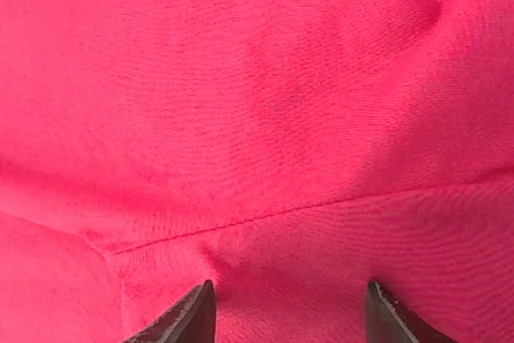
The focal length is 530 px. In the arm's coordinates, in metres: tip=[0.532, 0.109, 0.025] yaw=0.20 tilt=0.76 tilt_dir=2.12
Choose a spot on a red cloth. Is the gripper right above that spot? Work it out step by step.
Red cloth: pixel (270, 103)
Where the gripper would land: (297, 291)
Error right in the image ≈ -0.008 m
Error up in the image ≈ 0.055 m
Image right, in the arm's axes = (cos(yaw), sin(yaw)) = (cos(0.20), sin(0.20)) = (0.980, 0.199)
Image up, in the arm's axes = (-sin(yaw), cos(yaw)) = (-0.199, 0.980)
Move = error right × image right + error up × image up = -0.008 × (0.980, 0.199) + 0.055 × (-0.199, 0.980) = (-0.019, 0.052) m
New position = tip + move = (0.532, 0.109) + (-0.019, 0.052) = (0.513, 0.161) m
Distance to move = √((-0.019)² + 0.052²) = 0.055 m
Lined up (within 0.02 m)? 0.055 ≥ 0.02, so no
